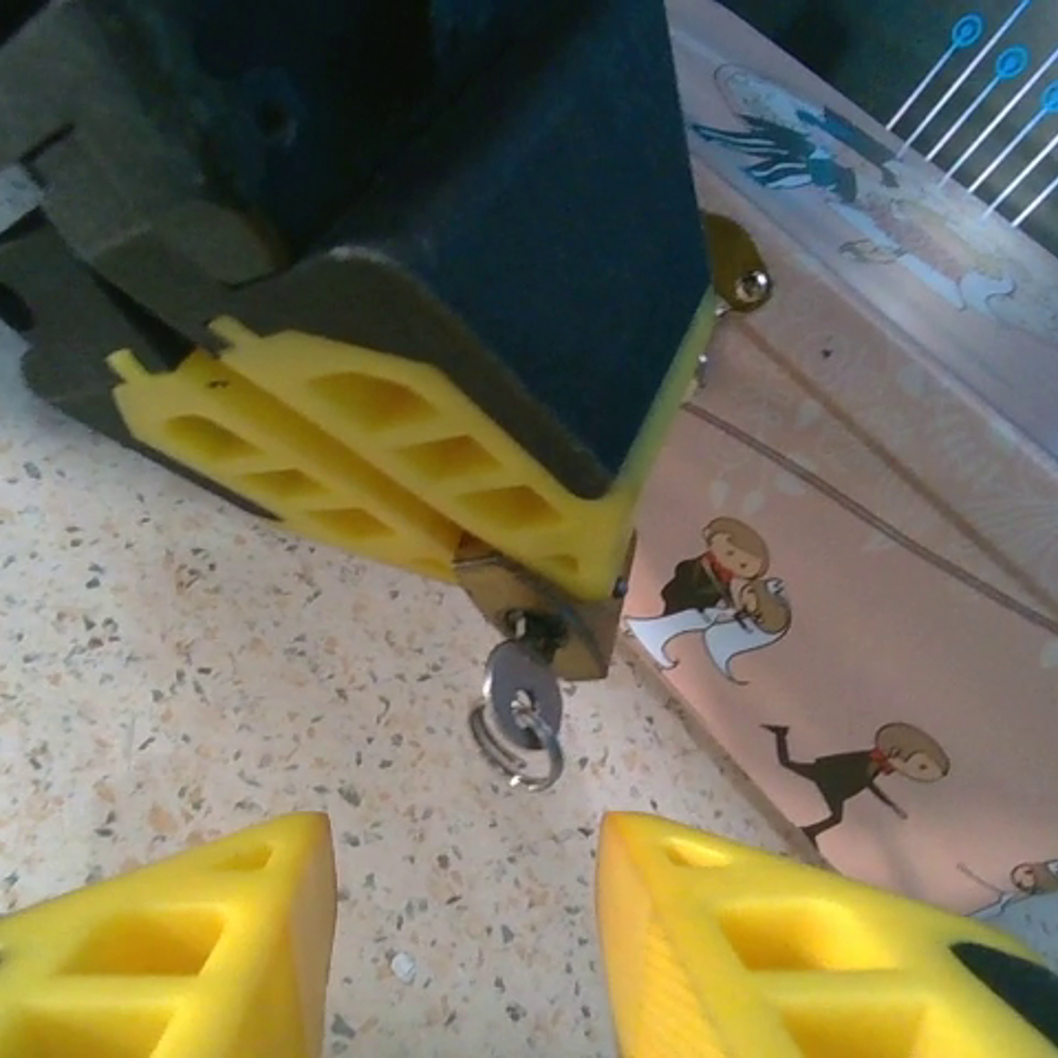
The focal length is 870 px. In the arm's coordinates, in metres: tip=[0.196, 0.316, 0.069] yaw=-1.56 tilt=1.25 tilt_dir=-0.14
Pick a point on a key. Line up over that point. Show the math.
Key: pixel (521, 710)
Where the gripper would land: (312, 1003)
Offset right in the image: about 0.008 m
Offset up in the image: about 0.020 m
Image right, in the arm's axes = (cos(yaw), sin(yaw)) = (cos(-1.56), sin(-1.56)) = (0.011, -1.000)
Image up, in the arm's axes = (-sin(yaw), cos(yaw)) = (1.000, 0.011)
Move = offset right * image right + offset up * image up = 0.008 * (0.011, -1.000) + 0.020 * (1.000, 0.011) = (0.020, -0.008) m
New position = tip + move = (0.196, 0.316) + (0.020, -0.008) = (0.216, 0.308) m
Length of the move = sqrt(0.020^2 + (-0.008)^2) = 0.022 m
Lined up before moving (within 0.02 m)? 0.022 >= 0.02, so no
